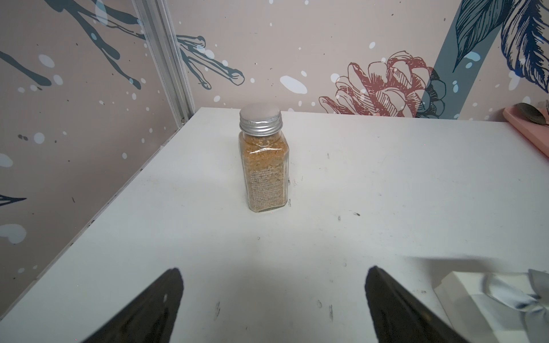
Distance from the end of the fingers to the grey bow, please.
About 17.5 centimetres straight-line.
